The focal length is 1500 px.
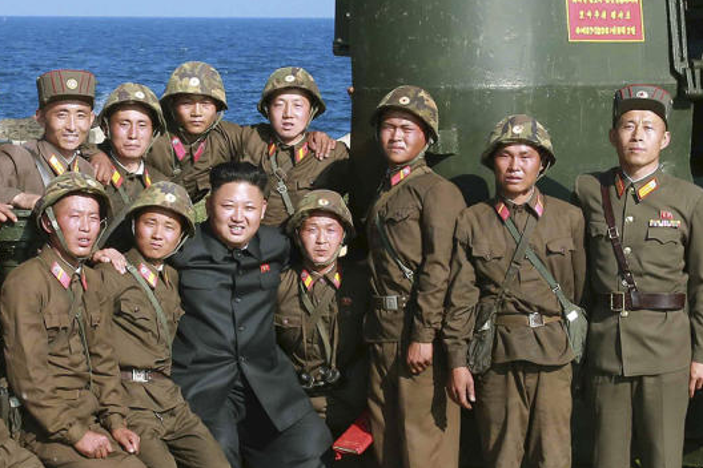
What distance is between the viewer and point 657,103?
5.66 meters

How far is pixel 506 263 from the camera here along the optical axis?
18.9 feet

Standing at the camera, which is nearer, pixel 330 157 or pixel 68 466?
pixel 68 466

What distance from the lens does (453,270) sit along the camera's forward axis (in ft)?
19.1

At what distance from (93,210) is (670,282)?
7.17 ft

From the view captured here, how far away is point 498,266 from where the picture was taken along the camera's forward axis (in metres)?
5.77

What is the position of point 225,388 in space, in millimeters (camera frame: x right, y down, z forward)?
(-507, 625, 6032)

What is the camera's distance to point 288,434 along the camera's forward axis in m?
6.14

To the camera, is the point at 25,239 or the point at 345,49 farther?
the point at 345,49

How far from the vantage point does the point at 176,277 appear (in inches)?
234

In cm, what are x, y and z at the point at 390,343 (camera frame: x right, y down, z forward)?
(16, 44, 598)

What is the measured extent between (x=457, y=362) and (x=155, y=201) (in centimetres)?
131

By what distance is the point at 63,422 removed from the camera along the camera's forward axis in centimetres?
535

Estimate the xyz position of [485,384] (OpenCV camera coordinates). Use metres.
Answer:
(0.52, 0.59, 5.86)

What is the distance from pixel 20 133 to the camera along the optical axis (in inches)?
719

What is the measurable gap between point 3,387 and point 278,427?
3.95 feet

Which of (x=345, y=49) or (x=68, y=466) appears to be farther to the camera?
(x=345, y=49)

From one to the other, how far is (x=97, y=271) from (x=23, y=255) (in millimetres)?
373

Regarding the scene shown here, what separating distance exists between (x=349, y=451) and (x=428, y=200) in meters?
1.11

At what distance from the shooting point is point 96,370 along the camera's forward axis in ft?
18.1

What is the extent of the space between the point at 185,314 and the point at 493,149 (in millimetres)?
1387
